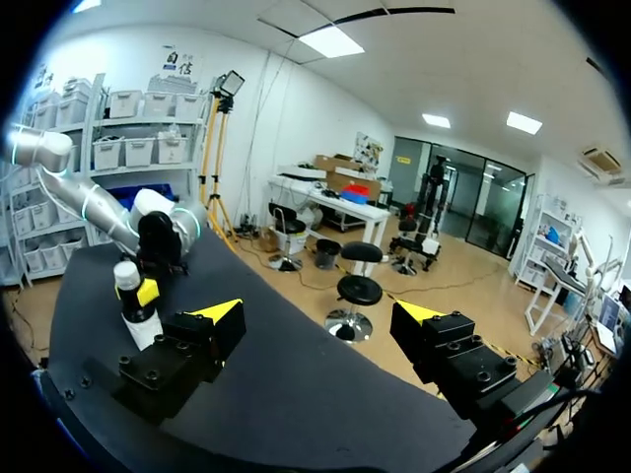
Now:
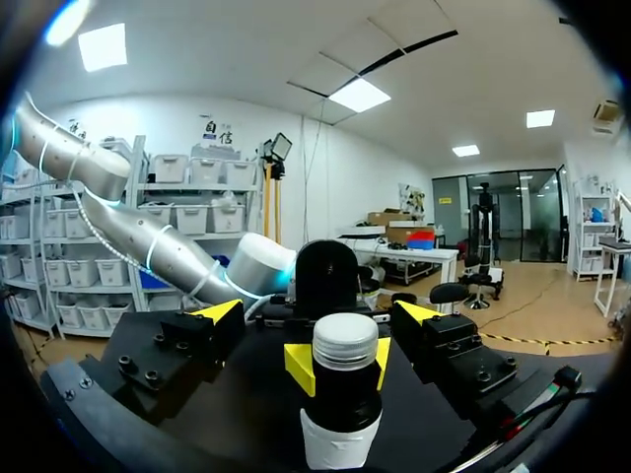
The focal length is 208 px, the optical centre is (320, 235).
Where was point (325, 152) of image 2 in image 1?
[285, 89]
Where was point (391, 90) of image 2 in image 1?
[367, 44]
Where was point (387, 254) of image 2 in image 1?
[319, 200]
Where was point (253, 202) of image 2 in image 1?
[199, 134]
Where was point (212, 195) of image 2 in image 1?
[161, 127]
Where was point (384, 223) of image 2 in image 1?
[327, 168]
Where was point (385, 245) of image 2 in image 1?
[319, 191]
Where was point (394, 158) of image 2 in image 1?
[360, 107]
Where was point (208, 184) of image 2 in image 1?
[158, 117]
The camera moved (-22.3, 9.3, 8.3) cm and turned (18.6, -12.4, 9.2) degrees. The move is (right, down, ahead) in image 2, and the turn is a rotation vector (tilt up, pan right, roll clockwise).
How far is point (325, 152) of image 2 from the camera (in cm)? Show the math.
In image 1: (285, 89)
Lens distortion: too large to triangulate
Depth ≈ 266.9 cm
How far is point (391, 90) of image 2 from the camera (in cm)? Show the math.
In image 1: (367, 44)
Lens distortion: too large to triangulate
Depth ≈ 183.3 cm
